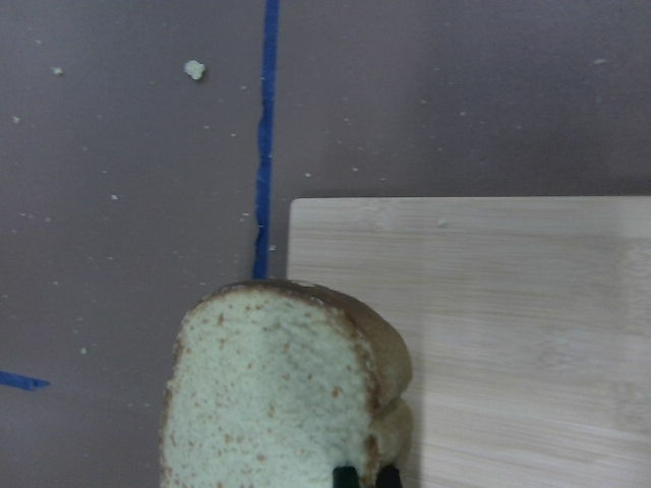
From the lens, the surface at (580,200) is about 7.8 in away.
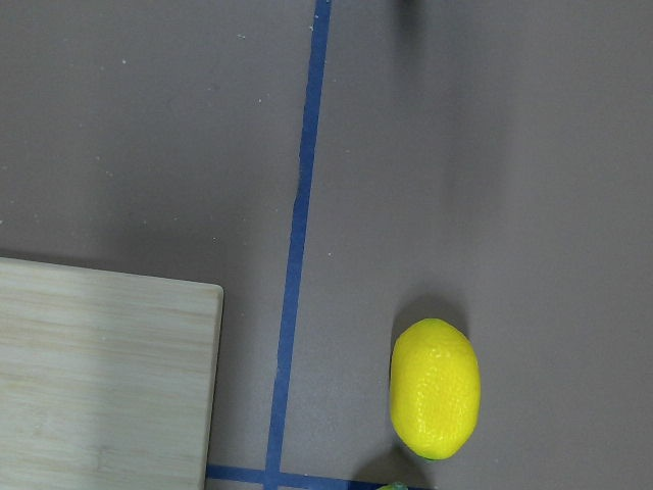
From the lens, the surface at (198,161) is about 12.1 in away.
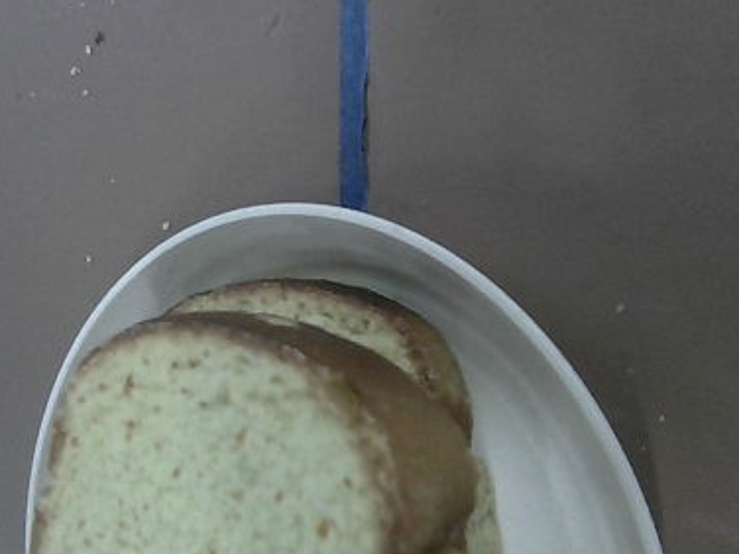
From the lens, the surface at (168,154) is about 11.8 in away.
